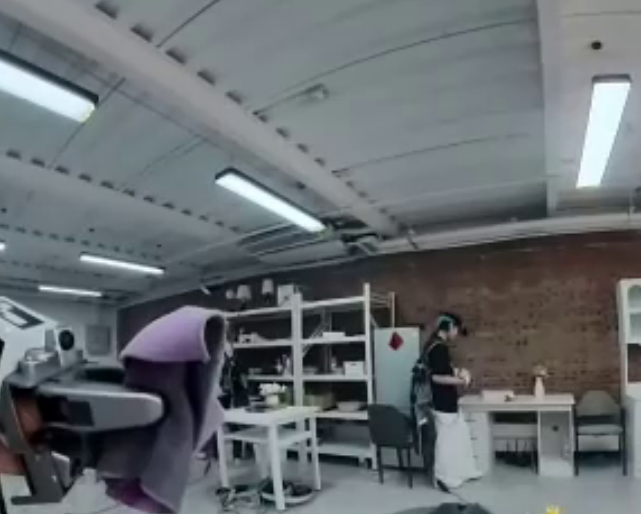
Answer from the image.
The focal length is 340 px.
Of the surface at (178, 160) and the cloth at (171, 378), the more distant from the viewpoint is the surface at (178, 160).
The surface at (375, 131) lies at roughly 263 cm from the camera.
The camera is separated from the surface at (417, 349) by 324 cm.
The camera sees the surface at (550, 160) at a depth of 222 cm.
